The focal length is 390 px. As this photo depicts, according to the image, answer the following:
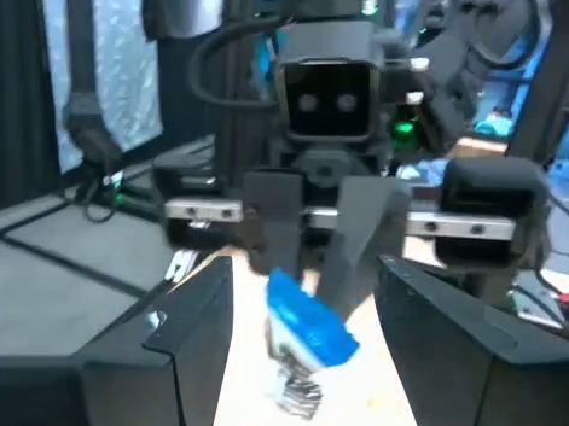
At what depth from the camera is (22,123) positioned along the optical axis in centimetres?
213.7

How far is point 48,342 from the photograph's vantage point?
56.68 inches

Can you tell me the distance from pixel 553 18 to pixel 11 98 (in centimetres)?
243.4

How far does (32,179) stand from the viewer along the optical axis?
7.493ft

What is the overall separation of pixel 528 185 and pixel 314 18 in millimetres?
138

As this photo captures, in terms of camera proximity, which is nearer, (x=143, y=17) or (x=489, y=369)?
(x=489, y=369)

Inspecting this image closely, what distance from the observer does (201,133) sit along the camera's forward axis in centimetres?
360.8

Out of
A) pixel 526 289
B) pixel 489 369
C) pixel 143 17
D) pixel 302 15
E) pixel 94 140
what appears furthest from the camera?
pixel 143 17

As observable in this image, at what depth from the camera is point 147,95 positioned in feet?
9.657

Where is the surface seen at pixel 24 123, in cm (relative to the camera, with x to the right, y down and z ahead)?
(-145.7, -50.1, 215.2)

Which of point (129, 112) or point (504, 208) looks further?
point (129, 112)

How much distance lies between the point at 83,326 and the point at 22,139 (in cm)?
126.6

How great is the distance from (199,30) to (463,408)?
3571 millimetres

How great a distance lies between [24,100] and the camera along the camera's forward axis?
2.117 m

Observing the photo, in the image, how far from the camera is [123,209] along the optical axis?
0.648 meters

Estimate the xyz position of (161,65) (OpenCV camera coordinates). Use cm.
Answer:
(-94.3, -112.6, 296.4)

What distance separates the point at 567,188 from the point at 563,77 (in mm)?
3841

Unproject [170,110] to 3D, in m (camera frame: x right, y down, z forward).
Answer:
(-0.932, -0.841, 3.191)

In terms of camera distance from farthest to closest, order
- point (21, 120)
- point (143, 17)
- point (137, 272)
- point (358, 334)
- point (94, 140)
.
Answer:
point (143, 17) → point (21, 120) → point (137, 272) → point (94, 140) → point (358, 334)

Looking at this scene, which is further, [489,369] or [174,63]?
[174,63]

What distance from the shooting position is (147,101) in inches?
116.49

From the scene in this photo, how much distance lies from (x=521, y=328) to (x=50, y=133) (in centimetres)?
271.0

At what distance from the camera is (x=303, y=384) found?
0.126 metres
